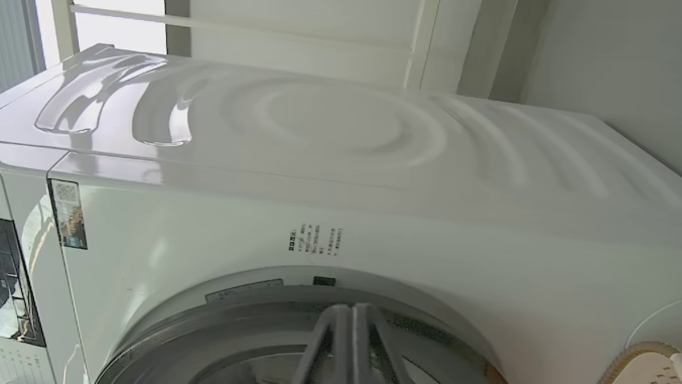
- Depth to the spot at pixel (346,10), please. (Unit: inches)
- 48.9 in.
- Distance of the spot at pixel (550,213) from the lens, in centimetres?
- 45.4 cm.
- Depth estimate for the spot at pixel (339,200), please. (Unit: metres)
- 0.425 m.
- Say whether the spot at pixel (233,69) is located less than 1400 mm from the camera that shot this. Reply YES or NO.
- YES.
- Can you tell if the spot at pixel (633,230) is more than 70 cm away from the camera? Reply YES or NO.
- NO.
